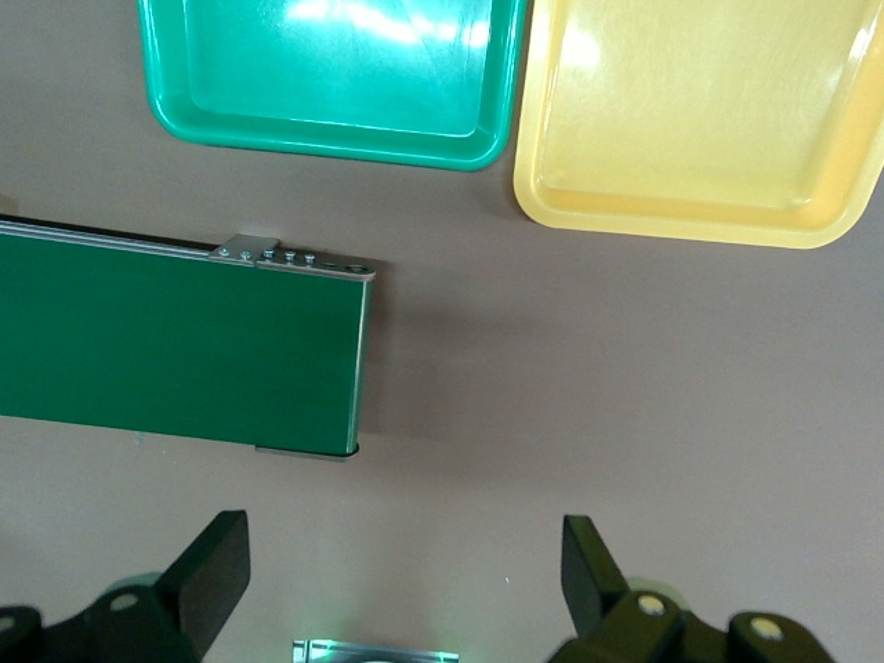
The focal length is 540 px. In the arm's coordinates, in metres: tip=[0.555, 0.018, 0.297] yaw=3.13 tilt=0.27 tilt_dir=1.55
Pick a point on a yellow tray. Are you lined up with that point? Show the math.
Yellow tray: pixel (720, 120)
Going straight down, the gripper lands at: (428, 270)
Offset right in the picture ≈ 0.219 m
Offset up in the picture ≈ 0.115 m
Picture right, in the arm's axes = (cos(yaw), sin(yaw)) = (cos(3.13), sin(3.13)) = (-1.000, 0.012)
Picture up, in the arm's axes = (-sin(yaw), cos(yaw)) = (-0.012, -1.000)
Move = offset right × picture right + offset up × picture up = 0.219 × (-1.000, 0.012) + 0.115 × (-0.012, -1.000) = (-0.220, -0.112) m
New position = tip + move = (0.555, 0.018) + (-0.220, -0.112) = (0.335, -0.094) m
Length of the move = √((-0.220)² + (-0.112)²) = 0.247 m
Lined up (within 0.02 m)? 0.247 ≥ 0.02, so no
